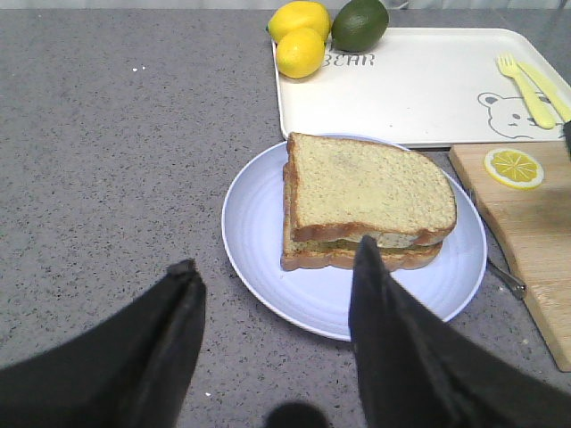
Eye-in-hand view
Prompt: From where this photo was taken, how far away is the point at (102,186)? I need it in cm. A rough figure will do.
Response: approx. 43 cm

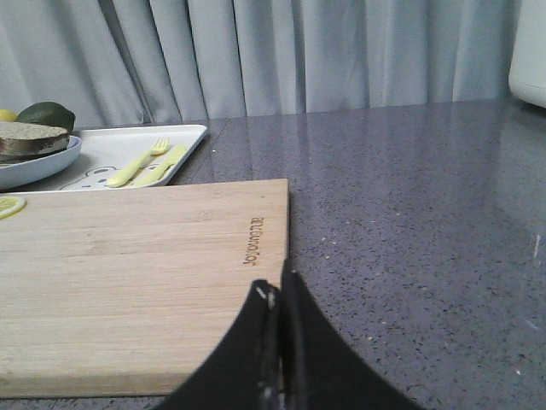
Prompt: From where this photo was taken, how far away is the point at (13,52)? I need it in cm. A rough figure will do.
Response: approx. 74 cm

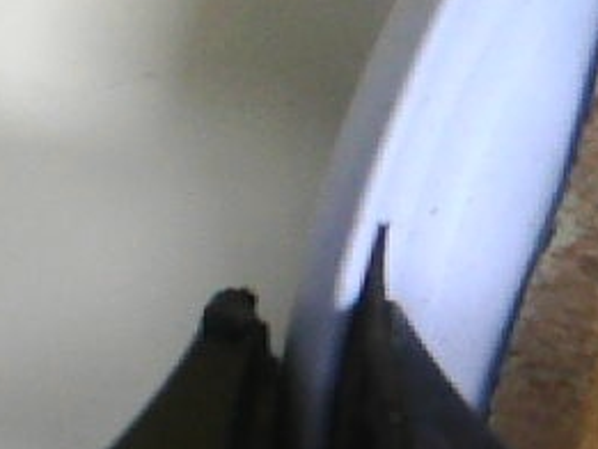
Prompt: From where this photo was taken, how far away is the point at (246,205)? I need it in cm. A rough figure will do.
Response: approx. 19 cm

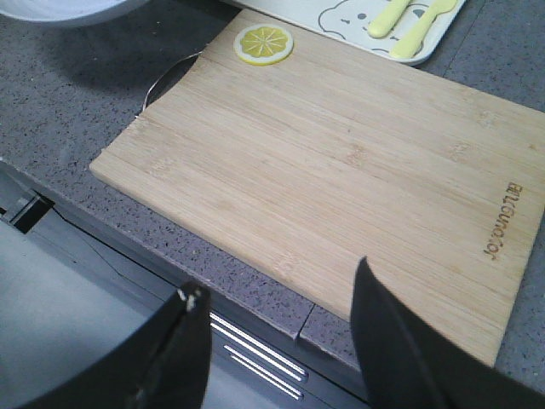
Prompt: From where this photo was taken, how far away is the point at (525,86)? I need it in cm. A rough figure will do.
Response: approx. 40 cm

